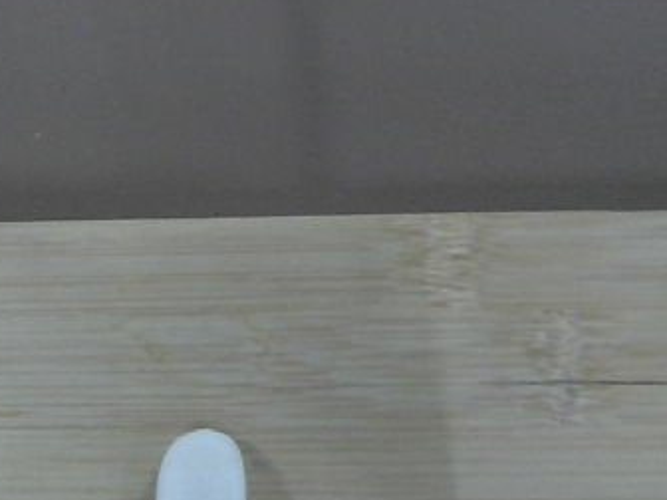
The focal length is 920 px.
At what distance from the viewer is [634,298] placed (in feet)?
0.617

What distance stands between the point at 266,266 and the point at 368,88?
47 millimetres

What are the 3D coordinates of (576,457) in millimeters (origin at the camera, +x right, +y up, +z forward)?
(48, -40, 188)

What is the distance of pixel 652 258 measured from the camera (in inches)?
7.40

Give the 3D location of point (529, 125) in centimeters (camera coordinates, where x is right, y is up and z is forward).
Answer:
(4.3, 2.7, 20.3)

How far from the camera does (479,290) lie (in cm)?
18.8

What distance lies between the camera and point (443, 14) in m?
0.203

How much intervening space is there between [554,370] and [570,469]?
19mm

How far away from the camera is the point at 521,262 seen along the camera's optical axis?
0.617ft

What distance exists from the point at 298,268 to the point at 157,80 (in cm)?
5.5

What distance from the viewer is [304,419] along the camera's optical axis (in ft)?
0.619

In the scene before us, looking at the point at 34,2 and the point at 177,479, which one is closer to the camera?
the point at 177,479

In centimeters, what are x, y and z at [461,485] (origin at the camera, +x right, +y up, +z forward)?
(2.5, -4.6, 18.9)

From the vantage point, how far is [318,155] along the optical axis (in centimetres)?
20.3

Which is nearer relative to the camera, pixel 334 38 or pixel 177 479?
pixel 177 479

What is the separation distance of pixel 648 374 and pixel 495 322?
3.1cm

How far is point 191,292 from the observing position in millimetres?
189

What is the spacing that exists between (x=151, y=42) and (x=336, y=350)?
0.262 ft

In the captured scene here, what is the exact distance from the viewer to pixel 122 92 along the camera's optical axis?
8.01 inches
